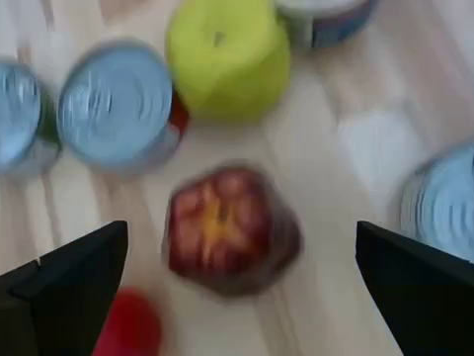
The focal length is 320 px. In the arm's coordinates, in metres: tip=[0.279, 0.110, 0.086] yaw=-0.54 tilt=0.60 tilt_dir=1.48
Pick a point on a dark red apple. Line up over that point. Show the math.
Dark red apple: at (228, 229)
Spot straight below the gripper: (253, 234)
Gap right in the picture ≈ -0.010 m
Gap up in the picture ≈ 0.002 m
Picture right, in the arm's axes = (cos(yaw), sin(yaw)) = (cos(-0.54), sin(-0.54)) = (0.858, -0.514)
Picture up, in the arm's axes = (-sin(yaw), cos(yaw)) = (0.514, 0.858)
Move = gap right × picture right + gap up × picture up = -0.010 × (0.858, -0.514) + 0.002 × (0.514, 0.858) = (-0.008, 0.007) m
Target = tip + move = (0.279, 0.110) + (-0.008, 0.007) = (0.271, 0.117) m
Distance to move = √((-0.008)² + 0.007²) = 0.011 m
Lined up before moving (within 0.02 m)? 0.011 < 0.02, so yes
